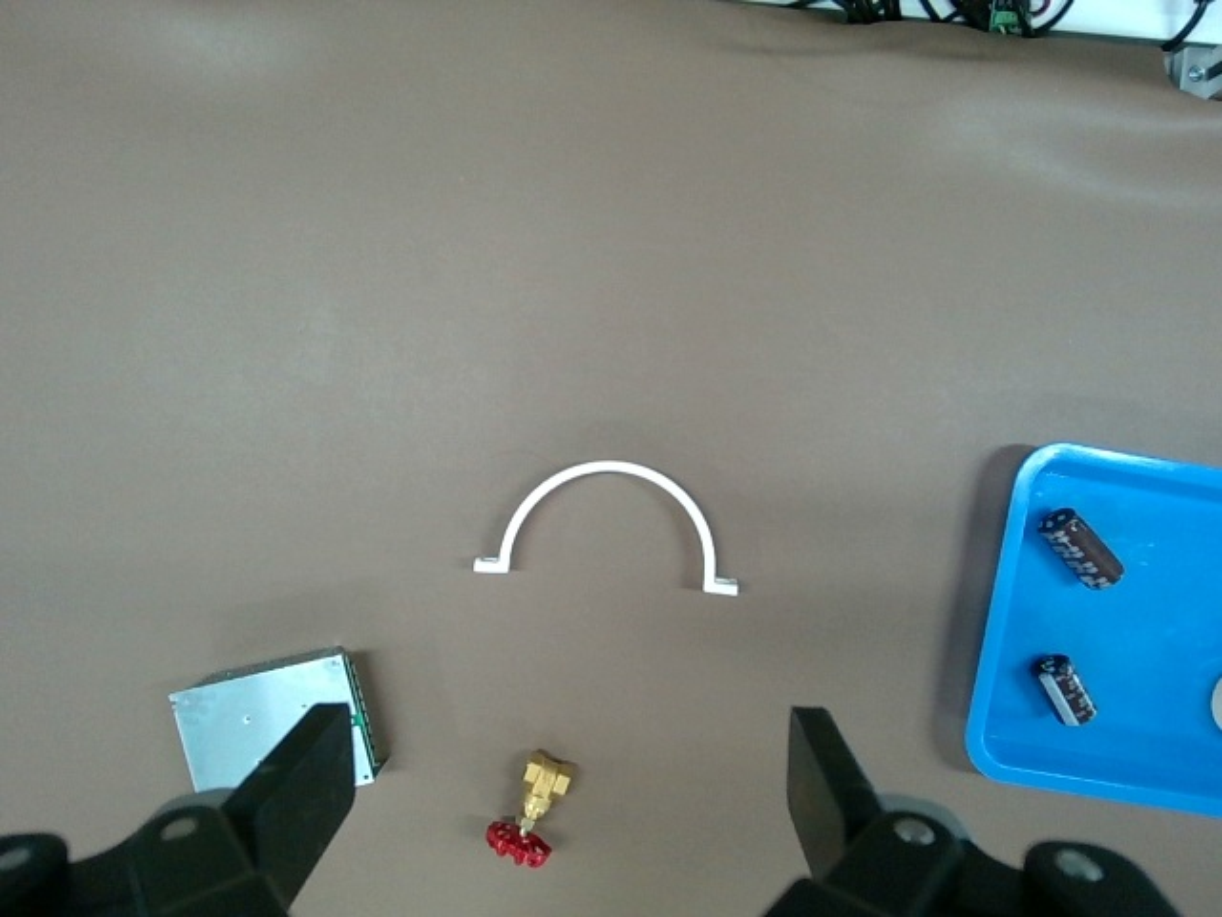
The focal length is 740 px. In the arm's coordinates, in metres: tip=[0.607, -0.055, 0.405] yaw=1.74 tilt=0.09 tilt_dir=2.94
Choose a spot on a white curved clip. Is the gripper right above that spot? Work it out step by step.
White curved clip: at (715, 583)
Spot straight below the gripper: (588, 544)
Error right in the image ≈ 0.094 m
Error up in the image ≈ -0.029 m
Image right, in the arm's axes = (cos(yaw), sin(yaw)) = (cos(1.74), sin(1.74)) = (-0.168, 0.986)
Image up, in the arm's axes = (-sin(yaw), cos(yaw)) = (-0.986, -0.168)
Move = error right × image right + error up × image up = 0.094 × (-0.168, 0.986) + (-0.029) × (-0.986, -0.168) = (0.013, 0.098) m
Target = tip + move = (0.607, -0.055) + (0.013, 0.098) = (0.620, 0.043) m
Distance to move = √(0.013² + 0.098²) = 0.099 m
Lined up (within 0.02 m)? 0.099 ≥ 0.02, so no
